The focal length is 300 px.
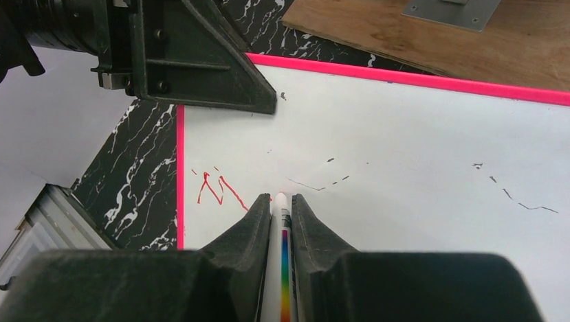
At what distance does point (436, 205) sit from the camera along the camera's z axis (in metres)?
0.160

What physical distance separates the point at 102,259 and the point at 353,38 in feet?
1.427

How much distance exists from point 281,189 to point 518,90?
0.438 feet

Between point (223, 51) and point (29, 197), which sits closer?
point (223, 51)

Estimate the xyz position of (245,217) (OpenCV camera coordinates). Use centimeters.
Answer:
(-1.4, 2.1, 10.7)

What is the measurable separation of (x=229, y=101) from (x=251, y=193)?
0.061m

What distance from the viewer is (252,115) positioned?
0.187m

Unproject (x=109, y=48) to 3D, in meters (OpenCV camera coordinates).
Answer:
(-0.098, -0.063, 0.166)

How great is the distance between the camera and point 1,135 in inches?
18.27

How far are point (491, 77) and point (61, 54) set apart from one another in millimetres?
617

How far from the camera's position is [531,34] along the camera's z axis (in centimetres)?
32.5

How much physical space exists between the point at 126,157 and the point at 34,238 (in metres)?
0.226

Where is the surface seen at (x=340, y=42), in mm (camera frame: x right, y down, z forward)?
(79, -169, 423)

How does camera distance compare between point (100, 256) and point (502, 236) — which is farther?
point (502, 236)

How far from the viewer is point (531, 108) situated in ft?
0.450

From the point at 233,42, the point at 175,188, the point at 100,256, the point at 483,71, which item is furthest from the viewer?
the point at 175,188

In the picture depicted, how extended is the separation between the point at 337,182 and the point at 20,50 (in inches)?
8.19

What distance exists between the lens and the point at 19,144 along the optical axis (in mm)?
488

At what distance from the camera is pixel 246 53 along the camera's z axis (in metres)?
0.176

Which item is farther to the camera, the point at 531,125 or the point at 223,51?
the point at 223,51

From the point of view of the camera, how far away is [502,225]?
0.151 metres

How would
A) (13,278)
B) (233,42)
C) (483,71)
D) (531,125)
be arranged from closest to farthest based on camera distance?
(531,125) < (233,42) < (483,71) < (13,278)

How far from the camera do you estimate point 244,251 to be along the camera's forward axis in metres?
0.077
